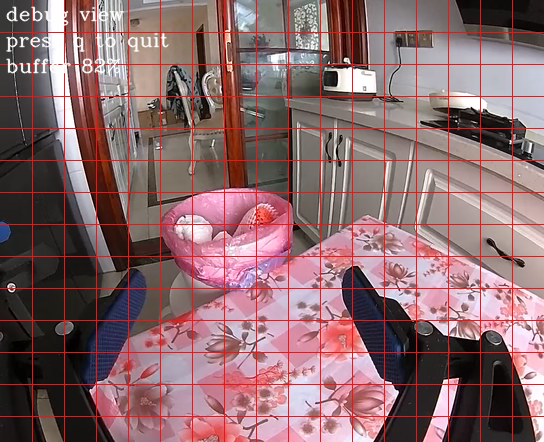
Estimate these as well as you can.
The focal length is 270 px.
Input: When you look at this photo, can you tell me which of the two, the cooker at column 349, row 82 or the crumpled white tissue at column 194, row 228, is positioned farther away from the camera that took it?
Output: The cooker lies farther out.
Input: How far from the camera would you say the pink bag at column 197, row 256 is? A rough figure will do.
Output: That's 42cm.
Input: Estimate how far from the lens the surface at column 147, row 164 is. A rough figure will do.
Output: Approximately 299cm.
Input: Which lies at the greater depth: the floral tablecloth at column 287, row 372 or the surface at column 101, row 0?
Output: Looks like the surface at column 101, row 0.
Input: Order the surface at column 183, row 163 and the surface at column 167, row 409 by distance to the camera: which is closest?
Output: Should be the surface at column 167, row 409.
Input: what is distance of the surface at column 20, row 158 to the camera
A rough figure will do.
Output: Depth: 59cm.
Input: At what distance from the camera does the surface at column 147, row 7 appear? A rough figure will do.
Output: It's roughly 327cm from the lens.
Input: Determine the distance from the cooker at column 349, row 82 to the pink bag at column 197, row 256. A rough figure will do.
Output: 113cm
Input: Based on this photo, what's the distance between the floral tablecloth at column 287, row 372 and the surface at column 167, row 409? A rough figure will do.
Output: About 15cm, straight-line.
